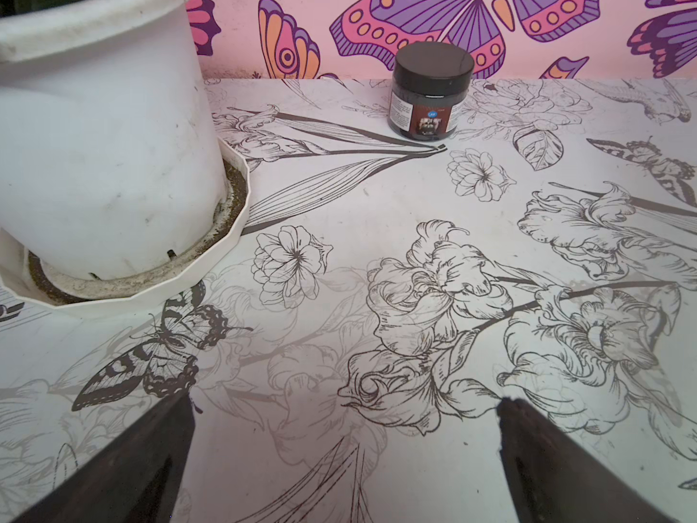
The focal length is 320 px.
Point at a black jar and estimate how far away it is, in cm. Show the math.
Position in the image: (433, 72)
Endpoints: (392, 84), (465, 97)
Apparent span = √((465 - 392)² + (97 - 84)²) = 74 px
Real span ≈ 6.3 cm
Depth = focal length × real span / apparent span = 320 × 6.3 / 74 = 27.2 cm
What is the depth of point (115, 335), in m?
0.185
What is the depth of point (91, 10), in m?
0.115
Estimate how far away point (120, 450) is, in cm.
7.0
